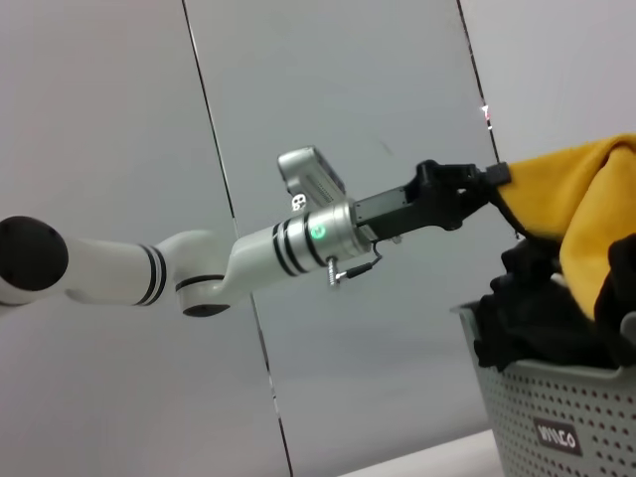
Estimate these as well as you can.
### Give an estimate of the distance between the surface at x=14, y=134 and the surface at x=329, y=66.
413 mm.

### For this photo, is the surface at x=56, y=84 or the surface at x=55, y=274 closer to the camera?
The surface at x=55, y=274.

### Check whether the distance from the camera to the surface at x=456, y=405 exceeds 500 mm.
Yes.

### Which lies at the greater depth: the surface at x=575, y=408 or the surface at x=69, y=159?
The surface at x=69, y=159.

### Say the depth of the surface at x=14, y=134.
745 mm.

